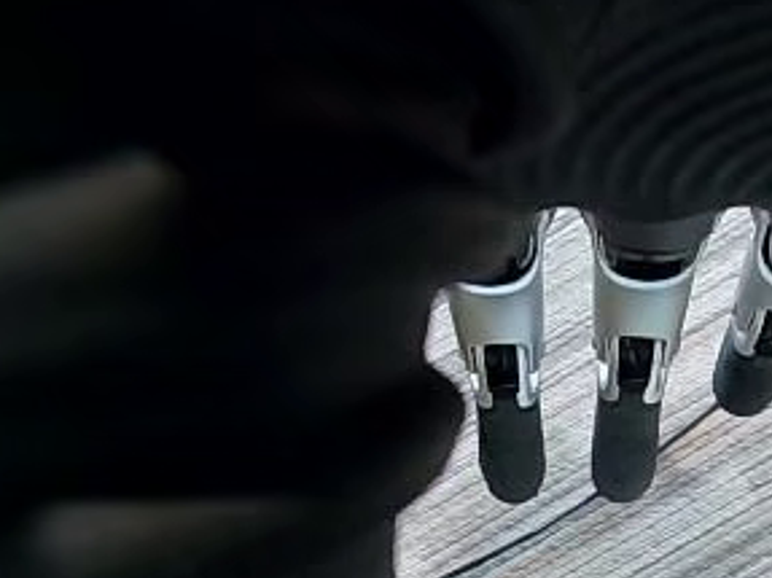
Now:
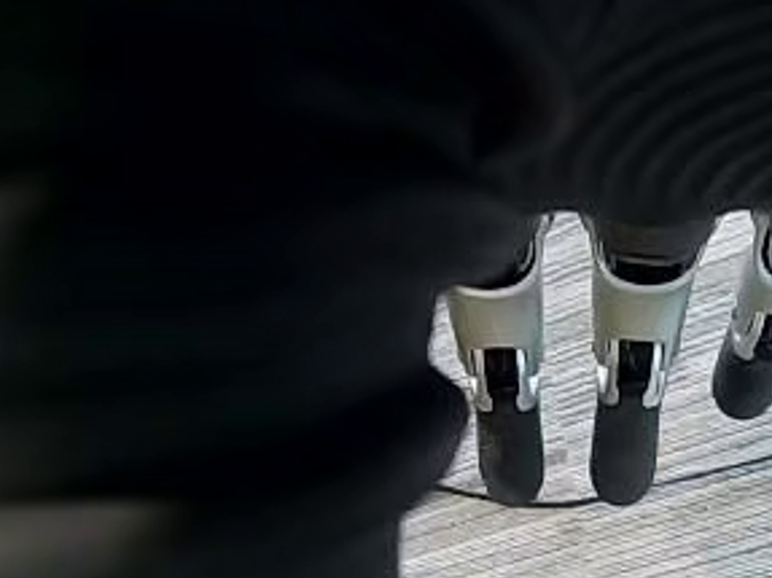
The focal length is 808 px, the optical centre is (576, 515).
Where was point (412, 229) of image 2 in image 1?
on the gripper
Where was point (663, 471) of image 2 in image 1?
[443, 569]
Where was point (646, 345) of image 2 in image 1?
on the gripper
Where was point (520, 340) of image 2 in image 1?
on the gripper
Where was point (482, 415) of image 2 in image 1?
on the gripper
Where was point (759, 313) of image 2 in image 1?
on the gripper
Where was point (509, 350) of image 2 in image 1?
on the gripper
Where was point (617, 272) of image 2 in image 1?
on the gripper
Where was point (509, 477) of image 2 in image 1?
on the gripper
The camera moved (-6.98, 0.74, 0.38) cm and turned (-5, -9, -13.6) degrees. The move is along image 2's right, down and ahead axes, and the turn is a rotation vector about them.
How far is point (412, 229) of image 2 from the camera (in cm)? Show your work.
Match in image 1: it moves with the camera, so can't triangulate
Depth ≈ 5.0 cm
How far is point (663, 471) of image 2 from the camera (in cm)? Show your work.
Match in image 1: (443, 569)
Lens distortion: small
With the camera's turn undone = (443, 569) rotated by (5, 9, 13.6) degrees = (570, 481)
Shift in x = 570 - 663 = -93 px
Pixels from centre = 570 - 576 = -6 px
Depth = (focal length * move right - pixels from centre * move ahead) / shift = (808 * (-6.98) - (-6) * 0.38) / (-93) = (-5639.84 - (-2.28)) / (-93) = -5637.56 / (-93) = 60.6 cm
